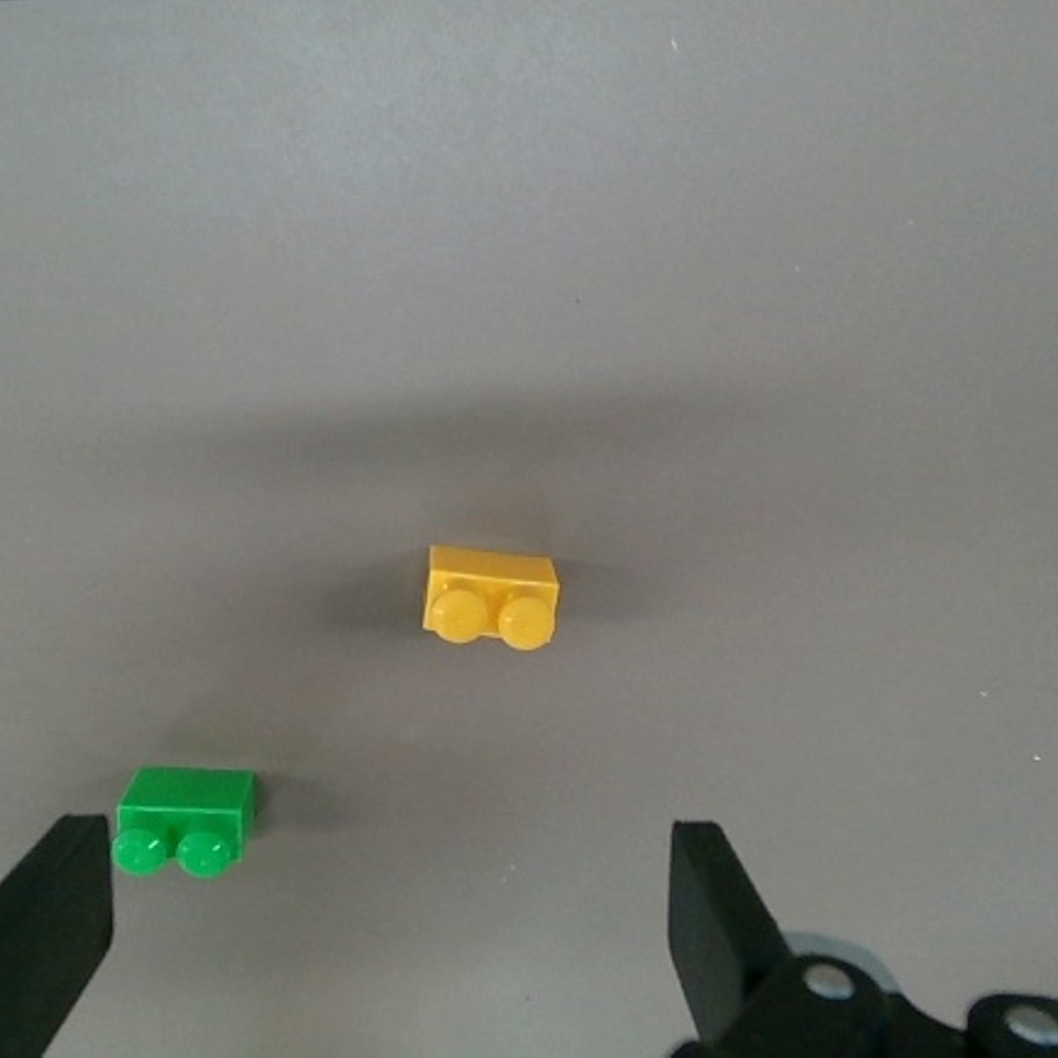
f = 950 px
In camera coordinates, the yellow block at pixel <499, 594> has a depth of 45.1 centimetres.
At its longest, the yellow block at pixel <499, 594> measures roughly 6.2 centimetres.
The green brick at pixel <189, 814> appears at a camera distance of 47.6 centimetres.
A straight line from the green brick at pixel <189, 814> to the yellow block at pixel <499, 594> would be 19.4 centimetres long.
